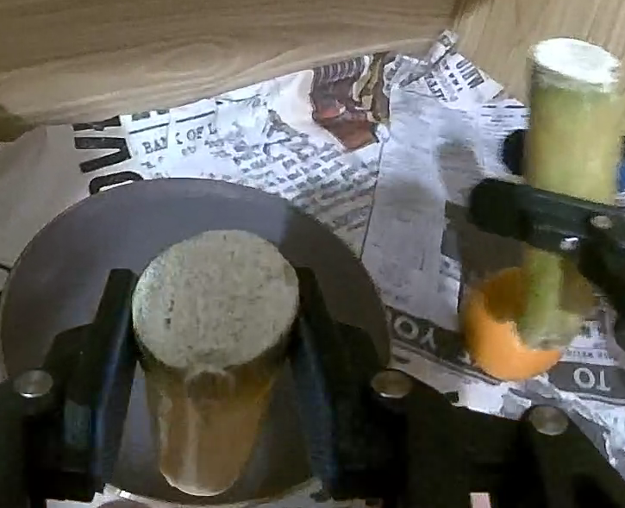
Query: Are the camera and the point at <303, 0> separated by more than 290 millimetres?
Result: yes
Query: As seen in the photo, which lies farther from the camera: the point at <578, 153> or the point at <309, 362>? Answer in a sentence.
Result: Between the point at <578, 153> and the point at <309, 362>, the more distant from the lens is the point at <578, 153>.
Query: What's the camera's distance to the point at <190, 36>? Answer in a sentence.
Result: The camera sees the point at <190, 36> at a depth of 342 millimetres.
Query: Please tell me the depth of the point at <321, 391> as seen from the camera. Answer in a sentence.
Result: From the viewpoint of this photo, the point at <321, 391> is 87 millimetres away.
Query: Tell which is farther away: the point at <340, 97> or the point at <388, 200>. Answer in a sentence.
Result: In terms of distance to the camera, between the point at <340, 97> and the point at <388, 200> the larger belongs to the point at <340, 97>.
